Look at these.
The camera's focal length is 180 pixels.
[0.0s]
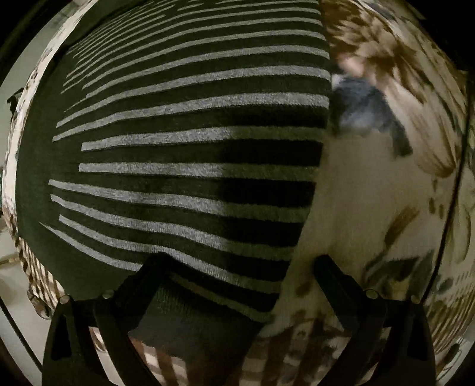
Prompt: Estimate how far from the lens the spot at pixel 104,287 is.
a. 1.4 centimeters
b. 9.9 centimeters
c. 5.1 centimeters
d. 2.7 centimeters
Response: b.

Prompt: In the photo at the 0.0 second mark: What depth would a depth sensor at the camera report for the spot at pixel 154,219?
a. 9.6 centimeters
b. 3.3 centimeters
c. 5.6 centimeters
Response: a.

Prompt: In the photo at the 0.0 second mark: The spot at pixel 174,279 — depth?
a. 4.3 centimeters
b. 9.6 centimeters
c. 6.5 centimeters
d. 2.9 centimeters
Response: b.

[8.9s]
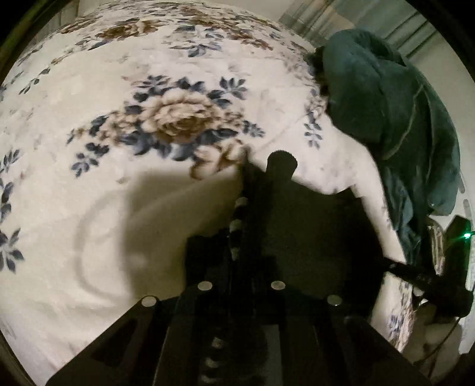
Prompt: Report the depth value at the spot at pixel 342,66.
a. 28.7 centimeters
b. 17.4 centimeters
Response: a.

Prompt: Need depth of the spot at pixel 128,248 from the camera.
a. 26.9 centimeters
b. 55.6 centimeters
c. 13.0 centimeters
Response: c.

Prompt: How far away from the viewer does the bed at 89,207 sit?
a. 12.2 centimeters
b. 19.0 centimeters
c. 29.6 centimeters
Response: a.

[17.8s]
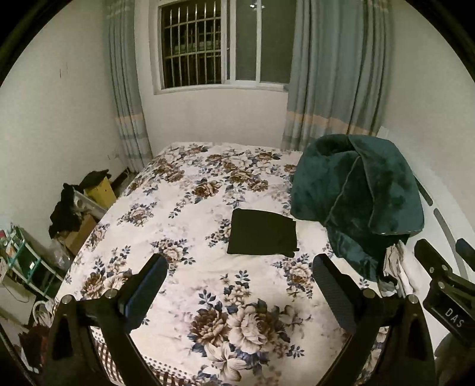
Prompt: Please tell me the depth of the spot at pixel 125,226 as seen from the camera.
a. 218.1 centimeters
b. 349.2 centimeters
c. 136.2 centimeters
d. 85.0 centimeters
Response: d.

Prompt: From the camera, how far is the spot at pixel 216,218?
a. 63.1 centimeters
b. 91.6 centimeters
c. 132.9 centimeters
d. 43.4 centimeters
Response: b.

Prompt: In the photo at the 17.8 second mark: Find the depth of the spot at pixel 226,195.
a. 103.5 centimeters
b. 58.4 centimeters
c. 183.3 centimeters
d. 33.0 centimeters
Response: a.

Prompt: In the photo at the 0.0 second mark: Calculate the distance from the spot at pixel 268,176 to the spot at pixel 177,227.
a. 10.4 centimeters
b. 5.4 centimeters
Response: b.

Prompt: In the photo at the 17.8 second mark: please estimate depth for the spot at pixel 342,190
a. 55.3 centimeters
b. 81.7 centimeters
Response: b.

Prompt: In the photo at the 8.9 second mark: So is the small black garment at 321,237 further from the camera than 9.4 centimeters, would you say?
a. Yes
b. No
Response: a.

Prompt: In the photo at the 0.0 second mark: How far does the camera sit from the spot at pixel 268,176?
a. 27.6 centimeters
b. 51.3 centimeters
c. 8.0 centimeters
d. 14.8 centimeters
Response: c.

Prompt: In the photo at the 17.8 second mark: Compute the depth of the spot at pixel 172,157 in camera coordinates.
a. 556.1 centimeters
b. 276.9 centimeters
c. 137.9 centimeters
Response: c.

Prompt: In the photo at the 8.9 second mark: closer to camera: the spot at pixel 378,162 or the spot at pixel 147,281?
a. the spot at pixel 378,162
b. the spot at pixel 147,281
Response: b.

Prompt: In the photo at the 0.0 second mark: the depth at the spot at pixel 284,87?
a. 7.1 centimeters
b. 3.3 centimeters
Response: a.

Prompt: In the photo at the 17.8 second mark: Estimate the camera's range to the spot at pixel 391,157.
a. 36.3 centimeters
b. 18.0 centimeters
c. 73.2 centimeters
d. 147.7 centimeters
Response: c.

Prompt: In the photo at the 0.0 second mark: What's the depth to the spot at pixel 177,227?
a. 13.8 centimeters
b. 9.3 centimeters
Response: b.

